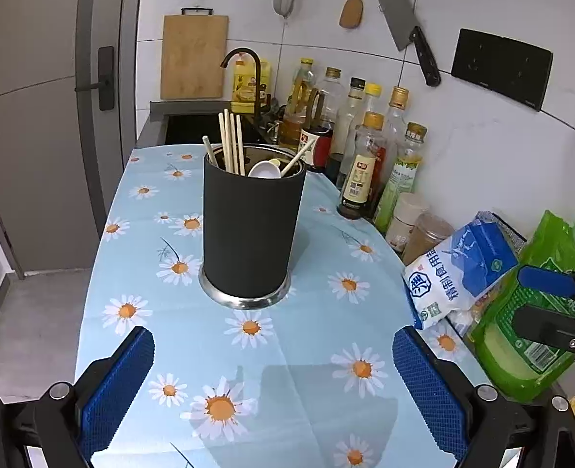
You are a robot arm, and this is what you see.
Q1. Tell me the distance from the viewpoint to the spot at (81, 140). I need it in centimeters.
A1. roughly 105.0 cm

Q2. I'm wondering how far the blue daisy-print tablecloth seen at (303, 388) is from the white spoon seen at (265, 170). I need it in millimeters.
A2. roughly 230 mm

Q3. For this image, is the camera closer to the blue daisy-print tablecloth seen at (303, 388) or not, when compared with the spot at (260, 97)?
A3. yes

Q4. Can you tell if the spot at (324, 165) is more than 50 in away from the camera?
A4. no

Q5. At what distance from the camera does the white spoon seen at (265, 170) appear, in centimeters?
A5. roughly 31.7 cm

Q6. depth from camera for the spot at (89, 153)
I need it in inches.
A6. roughly 43.2 in

